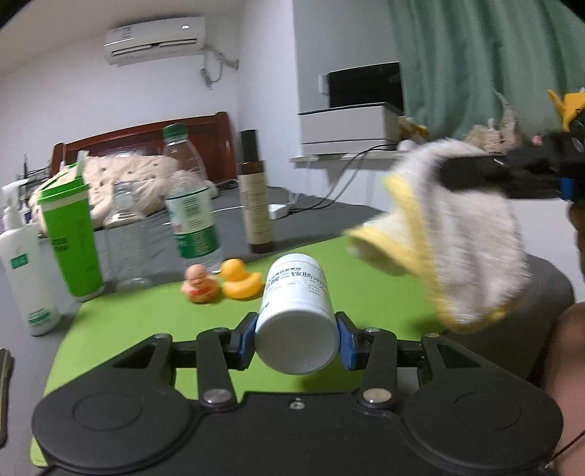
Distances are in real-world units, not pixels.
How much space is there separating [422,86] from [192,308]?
137.3cm

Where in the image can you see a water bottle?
(190,205)

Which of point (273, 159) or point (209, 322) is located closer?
point (209, 322)

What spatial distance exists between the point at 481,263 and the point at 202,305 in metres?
0.269

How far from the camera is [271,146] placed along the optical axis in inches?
54.24

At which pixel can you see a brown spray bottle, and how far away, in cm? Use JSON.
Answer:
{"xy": [256, 198], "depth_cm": 41.6}

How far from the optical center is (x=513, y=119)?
21.26 inches

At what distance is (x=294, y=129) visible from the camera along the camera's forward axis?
107.5 cm

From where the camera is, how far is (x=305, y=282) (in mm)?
147

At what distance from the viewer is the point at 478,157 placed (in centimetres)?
11.8

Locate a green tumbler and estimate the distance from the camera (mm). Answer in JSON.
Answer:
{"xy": [71, 238], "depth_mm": 271}

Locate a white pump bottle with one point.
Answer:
[26, 271]

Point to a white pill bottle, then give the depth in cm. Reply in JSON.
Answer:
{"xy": [297, 311], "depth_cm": 12.0}

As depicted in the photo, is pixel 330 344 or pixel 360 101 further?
pixel 360 101

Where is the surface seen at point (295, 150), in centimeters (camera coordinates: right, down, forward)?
(-1.6, -43.8, 111.6)

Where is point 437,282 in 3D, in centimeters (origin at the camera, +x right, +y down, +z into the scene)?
(6.5, 1.4, 11.5)

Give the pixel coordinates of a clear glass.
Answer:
(128, 234)

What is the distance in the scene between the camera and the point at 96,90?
4.546ft

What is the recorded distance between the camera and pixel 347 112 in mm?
699

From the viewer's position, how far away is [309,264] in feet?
0.557

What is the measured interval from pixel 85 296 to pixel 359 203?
28.16 inches

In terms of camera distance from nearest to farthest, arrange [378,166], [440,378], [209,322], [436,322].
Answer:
1. [440,378]
2. [436,322]
3. [209,322]
4. [378,166]

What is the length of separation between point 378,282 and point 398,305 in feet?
0.172
